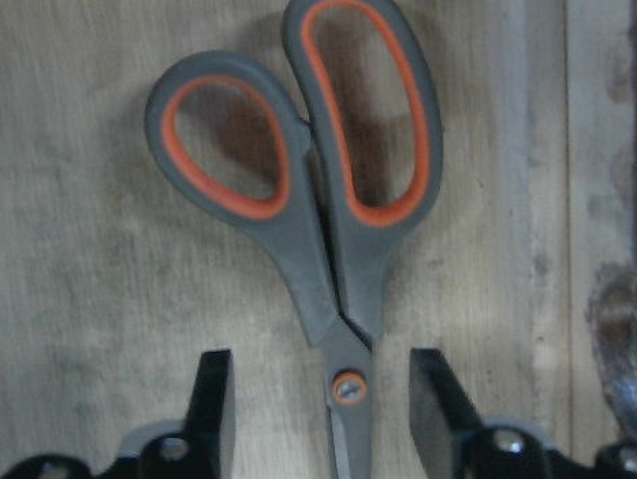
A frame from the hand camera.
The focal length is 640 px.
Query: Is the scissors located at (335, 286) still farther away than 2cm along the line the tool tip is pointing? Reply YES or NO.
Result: YES.
